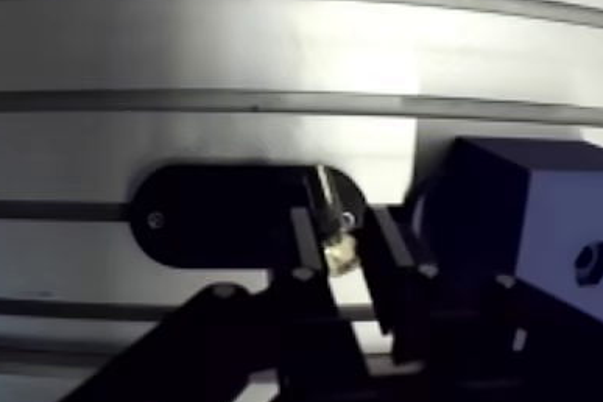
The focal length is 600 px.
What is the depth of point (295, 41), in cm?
25.1
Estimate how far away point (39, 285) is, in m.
0.27
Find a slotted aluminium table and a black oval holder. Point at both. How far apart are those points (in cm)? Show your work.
Slotted aluminium table: pixel (44, 47), depth ~ 24.7 cm
Black oval holder: pixel (215, 211), depth ~ 25.4 cm
Difference across the image ~ 10.3 cm
Depth difference = 25.4 - 24.7 = 0.7 cm
Distance = sqrt(difference across the image**2 + depth difference**2) = sqrt(10.3**2 + 0.7**2) = 10.3 cm
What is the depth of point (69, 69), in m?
0.25
